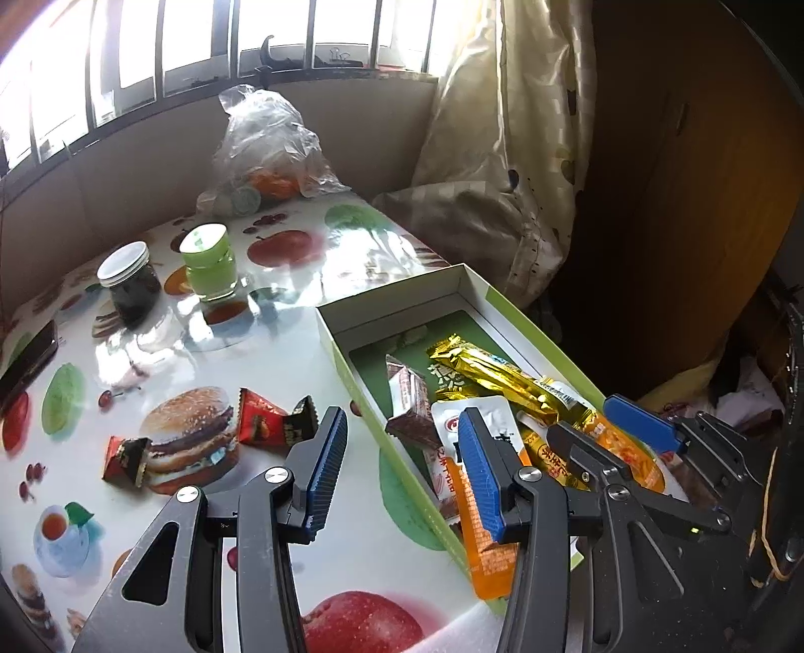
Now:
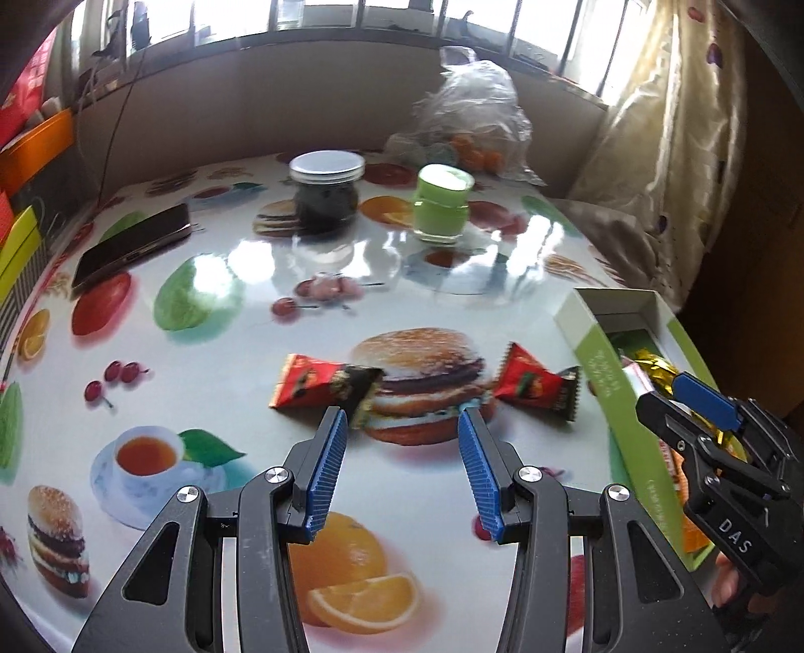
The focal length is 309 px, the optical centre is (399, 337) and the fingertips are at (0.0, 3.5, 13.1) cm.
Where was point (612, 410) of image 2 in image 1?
[375, 430]
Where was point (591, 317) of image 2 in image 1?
[330, 336]
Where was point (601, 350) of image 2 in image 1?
[344, 369]
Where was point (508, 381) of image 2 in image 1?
[245, 425]
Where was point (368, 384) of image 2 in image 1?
[140, 451]
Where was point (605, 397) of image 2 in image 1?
[365, 416]
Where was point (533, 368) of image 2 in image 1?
[259, 410]
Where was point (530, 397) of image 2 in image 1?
[263, 438]
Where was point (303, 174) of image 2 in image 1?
[104, 280]
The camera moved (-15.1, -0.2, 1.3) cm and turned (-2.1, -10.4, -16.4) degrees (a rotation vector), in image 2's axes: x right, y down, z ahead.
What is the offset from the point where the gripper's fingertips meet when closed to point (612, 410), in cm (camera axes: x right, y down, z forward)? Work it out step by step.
Match in image 1: (375, 430)
Lens distortion: too large to triangulate
Estimated depth ≈ 18.1 cm
Right of the camera ≈ 15.5 cm
Down from the camera ≈ 5.3 cm
From the fingertips = (right, down, depth) - fingertips = (15.5, 5.3, 18.1) - (0.0, 3.5, 13.1) = (15.5, 1.8, 5.0) cm
Between the fingers? no
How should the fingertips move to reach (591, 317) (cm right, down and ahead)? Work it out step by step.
Match in image 1: (330, 336)
Lens distortion: too large to triangulate
Estimated depth ≈ 19.9 cm
Right of the camera ≈ 14.4 cm
Down from the camera ≈ -1.5 cm
From the fingertips = (right, down, depth) - fingertips = (14.4, -1.5, 19.9) - (0.0, 3.5, 13.1) = (14.4, -5.0, 6.8) cm
Between the fingers? no
